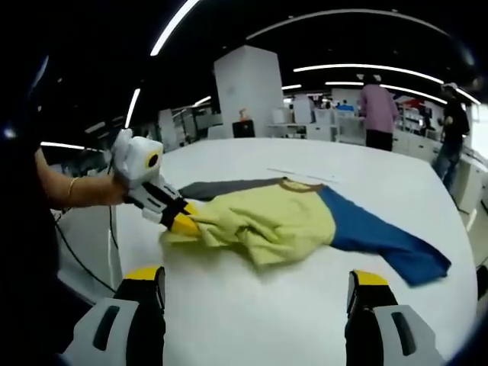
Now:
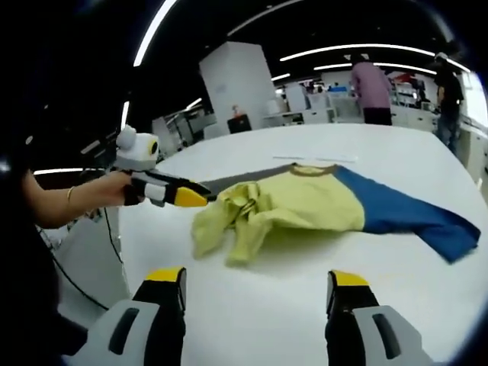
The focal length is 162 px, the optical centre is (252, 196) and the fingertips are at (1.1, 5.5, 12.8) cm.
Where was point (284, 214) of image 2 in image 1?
[266, 225]
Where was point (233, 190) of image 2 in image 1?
[225, 196]
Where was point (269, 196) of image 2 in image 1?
[256, 206]
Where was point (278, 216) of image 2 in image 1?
[261, 226]
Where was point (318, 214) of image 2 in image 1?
[296, 228]
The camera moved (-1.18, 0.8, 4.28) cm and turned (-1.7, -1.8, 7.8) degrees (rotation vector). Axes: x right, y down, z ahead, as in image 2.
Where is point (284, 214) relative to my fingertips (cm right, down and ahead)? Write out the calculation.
Match in image 1: (266, 225)
Lens distortion: small
Without the rotation = (266, 225) rotated by (1.7, 1.8, -7.8) degrees = (275, 218)
Parallax in x = 275 - 284 = -9 px, too small to triangulate
Depth ≈ 19.6 cm
Right of the camera = (x - centre x) · depth / focal length = (284 - 252) · 19.6 / 162 = 3.9 cm
Down from the camera = (y - centre y) · depth / focal length = (214 - 196) · 19.6 / 162 = 2.2 cm
Offset = (right, down, depth) - fingertips = (3.9, 2.2, 19.6) - (1.1, 5.5, 12.8) = (2.8, -3.3, 6.8) cm
If I closed now, would that point be between the fingertips? no
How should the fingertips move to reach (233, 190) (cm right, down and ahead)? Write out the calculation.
Match in image 1: (225, 196)
Lens distortion: small
Without the rotation = (225, 196) rotated by (1.7, 1.8, -7.8) degrees = (230, 195)
Parallax in y = 195 - 190 = 5 px, too small to triangulate
Depth ≈ 28.7 cm
Right of the camera = (x - centre x) · depth / focal length = (233 - 252) · 28.7 / 162 = -3.4 cm
Down from the camera = (y - centre y) · depth / focal length = (190 - 196) · 28.7 / 162 = -1.1 cm
Offset = (right, down, depth) - fingertips = (-3.4, -1.1, 28.7) - (1.1, 5.5, 12.8) = (-4.5, -6.6, 15.9) cm
If I closed now, would that point be between the fingertips? no
